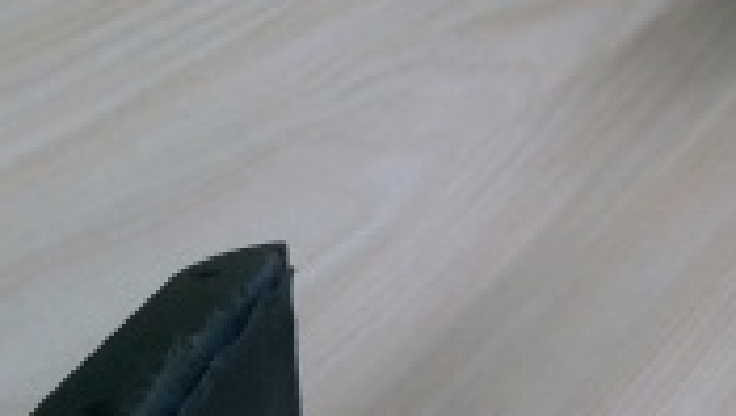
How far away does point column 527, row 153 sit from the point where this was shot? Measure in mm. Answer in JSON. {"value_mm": 245}
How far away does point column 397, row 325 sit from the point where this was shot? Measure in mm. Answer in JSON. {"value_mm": 213}
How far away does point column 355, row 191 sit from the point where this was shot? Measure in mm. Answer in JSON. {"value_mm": 230}
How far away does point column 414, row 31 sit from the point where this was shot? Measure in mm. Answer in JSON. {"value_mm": 261}
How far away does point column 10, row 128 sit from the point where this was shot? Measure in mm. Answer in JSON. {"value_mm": 225}
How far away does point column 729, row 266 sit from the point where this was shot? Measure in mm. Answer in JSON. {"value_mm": 237}
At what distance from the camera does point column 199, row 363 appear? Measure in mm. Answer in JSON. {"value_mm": 78}
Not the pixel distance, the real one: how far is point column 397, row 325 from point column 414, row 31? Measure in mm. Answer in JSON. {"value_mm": 90}
